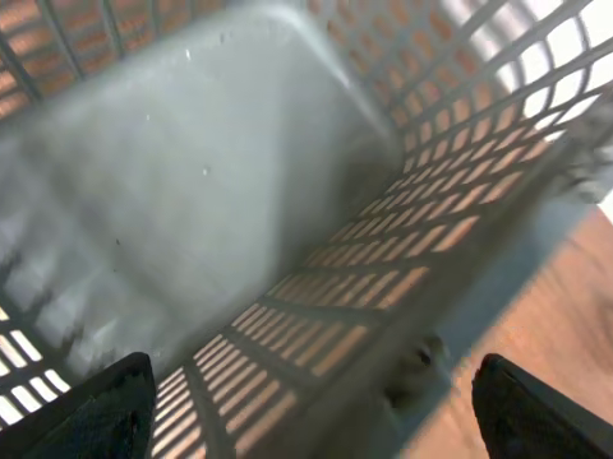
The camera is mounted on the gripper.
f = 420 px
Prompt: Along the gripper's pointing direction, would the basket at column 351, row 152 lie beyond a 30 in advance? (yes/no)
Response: no

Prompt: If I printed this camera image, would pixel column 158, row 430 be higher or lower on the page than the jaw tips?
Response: lower

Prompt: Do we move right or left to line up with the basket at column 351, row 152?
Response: right

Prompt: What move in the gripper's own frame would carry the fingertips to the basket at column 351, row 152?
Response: right: 1.6 in / down: 1.6 in / forward: 13.2 in

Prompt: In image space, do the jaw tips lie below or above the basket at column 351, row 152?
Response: below

